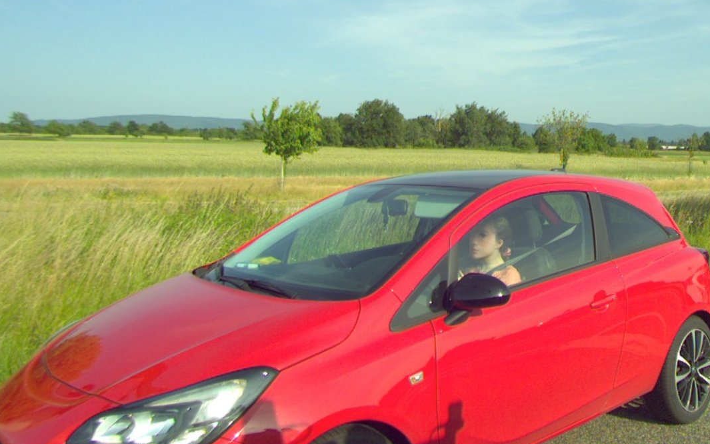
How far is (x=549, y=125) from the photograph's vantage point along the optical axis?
121ft

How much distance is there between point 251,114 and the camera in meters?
30.3

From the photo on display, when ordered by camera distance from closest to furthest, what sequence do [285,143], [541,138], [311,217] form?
[311,217] < [285,143] < [541,138]

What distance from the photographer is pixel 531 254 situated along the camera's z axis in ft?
15.1

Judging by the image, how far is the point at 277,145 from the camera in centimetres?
2990

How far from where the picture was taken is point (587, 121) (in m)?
35.4

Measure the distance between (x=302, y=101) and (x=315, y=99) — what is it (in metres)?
0.60

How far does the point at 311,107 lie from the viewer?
101 feet

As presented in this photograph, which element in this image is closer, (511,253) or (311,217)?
(311,217)

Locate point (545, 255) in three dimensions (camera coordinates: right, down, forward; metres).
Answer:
(1.33, 0.23, 4.51)

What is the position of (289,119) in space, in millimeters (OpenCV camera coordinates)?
(-2884, -4489, 30487)

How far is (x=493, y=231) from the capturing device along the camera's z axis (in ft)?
11.2

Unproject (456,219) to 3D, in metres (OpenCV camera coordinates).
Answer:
(0.44, -0.01, 2.83)

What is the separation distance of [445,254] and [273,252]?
4.28 ft

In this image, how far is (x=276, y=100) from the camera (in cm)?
3055

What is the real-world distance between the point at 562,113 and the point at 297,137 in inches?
610

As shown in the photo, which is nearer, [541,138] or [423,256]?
[423,256]

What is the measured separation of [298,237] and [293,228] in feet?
0.20

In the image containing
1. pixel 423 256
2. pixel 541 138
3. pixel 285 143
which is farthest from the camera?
pixel 541 138

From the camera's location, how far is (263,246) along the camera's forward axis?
3746 mm

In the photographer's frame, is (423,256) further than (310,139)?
No

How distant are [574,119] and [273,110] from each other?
17.4 meters

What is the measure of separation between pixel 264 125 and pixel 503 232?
26951 mm
